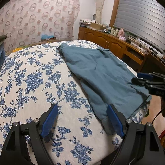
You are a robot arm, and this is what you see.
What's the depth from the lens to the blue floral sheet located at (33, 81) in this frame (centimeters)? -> I'd estimate 16.0 cm.
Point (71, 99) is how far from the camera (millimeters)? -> 146 mm, roughly.
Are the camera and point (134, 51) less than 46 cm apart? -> no
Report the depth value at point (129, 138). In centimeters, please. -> 4.4 cm.
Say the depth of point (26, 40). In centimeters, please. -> 133.7 cm.
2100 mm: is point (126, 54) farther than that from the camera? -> no
